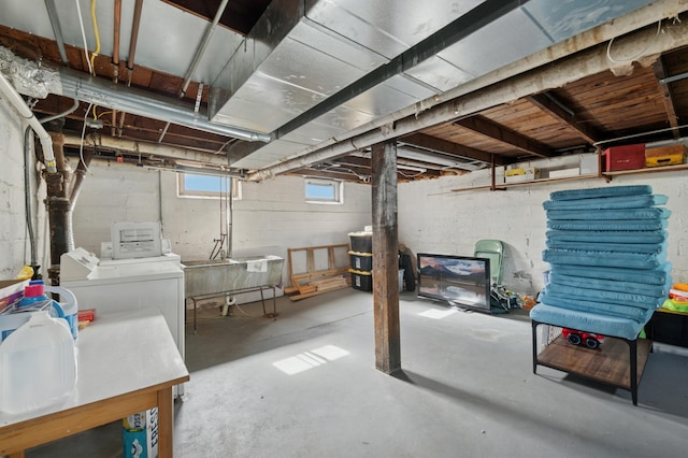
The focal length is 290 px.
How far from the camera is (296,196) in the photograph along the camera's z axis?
5.75 metres

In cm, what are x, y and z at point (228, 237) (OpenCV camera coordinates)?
(-194, 14, 479)

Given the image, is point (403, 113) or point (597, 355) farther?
point (597, 355)

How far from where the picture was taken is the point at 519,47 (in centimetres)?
124

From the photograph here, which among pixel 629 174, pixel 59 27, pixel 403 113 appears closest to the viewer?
pixel 59 27

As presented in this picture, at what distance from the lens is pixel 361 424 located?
193 centimetres

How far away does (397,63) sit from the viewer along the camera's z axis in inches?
58.7

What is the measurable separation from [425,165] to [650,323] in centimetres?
318

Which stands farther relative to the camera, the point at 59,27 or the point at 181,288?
the point at 181,288

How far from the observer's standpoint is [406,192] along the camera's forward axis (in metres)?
6.40

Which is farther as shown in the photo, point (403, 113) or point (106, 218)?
point (106, 218)

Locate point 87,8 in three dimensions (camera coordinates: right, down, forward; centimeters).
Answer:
(-110, -95, 122)

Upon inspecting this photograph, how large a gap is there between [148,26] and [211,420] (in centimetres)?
238

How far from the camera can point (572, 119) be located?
2779 millimetres

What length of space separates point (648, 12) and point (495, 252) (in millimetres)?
4200

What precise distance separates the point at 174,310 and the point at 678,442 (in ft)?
11.2

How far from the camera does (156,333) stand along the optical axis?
1471 millimetres

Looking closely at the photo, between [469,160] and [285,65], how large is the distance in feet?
11.9

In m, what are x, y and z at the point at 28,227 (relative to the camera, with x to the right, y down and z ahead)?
(-2.27, -0.01, 2.05)

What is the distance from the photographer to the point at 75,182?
10.0ft

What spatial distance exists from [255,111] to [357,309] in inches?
137

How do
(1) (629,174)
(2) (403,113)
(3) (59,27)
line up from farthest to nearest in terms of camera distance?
(1) (629,174) > (2) (403,113) > (3) (59,27)

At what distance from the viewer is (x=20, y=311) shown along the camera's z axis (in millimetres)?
1032
